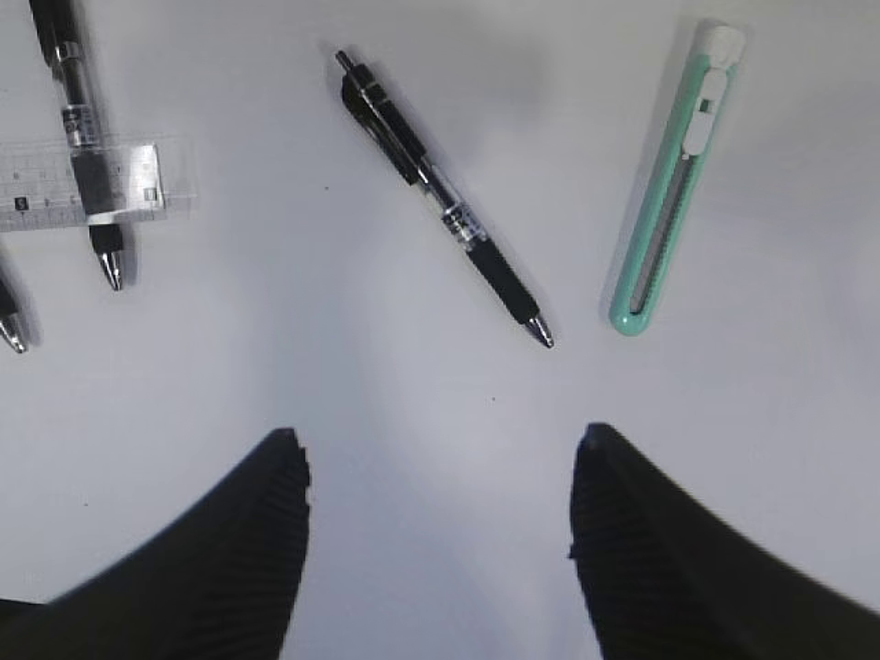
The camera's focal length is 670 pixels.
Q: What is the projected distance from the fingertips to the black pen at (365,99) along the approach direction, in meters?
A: 0.175 m
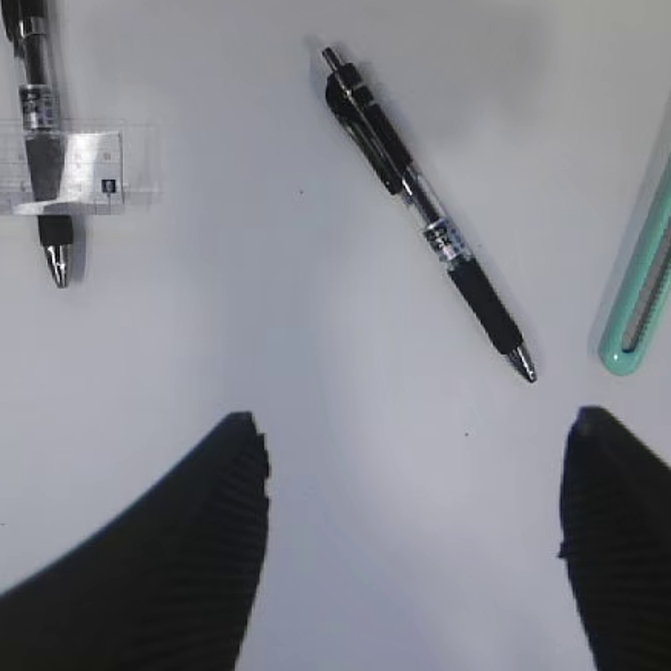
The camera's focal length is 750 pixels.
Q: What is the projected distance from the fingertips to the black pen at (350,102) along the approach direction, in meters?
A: 0.176 m
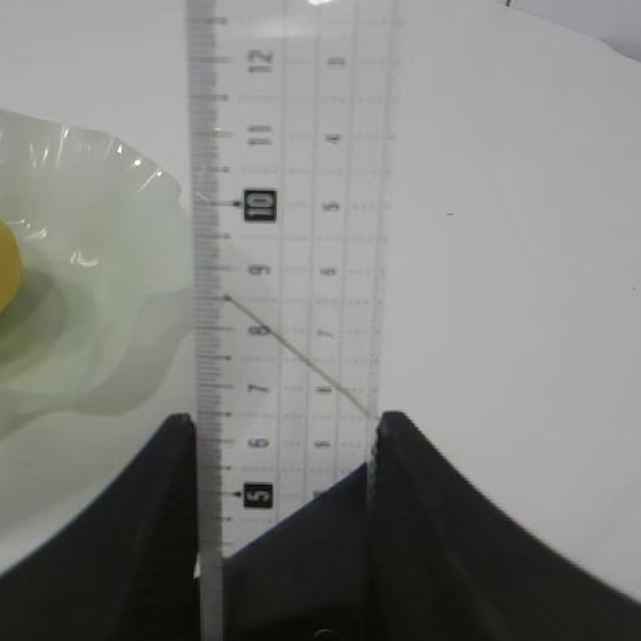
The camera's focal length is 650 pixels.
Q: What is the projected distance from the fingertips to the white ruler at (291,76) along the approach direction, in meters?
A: 0.008 m
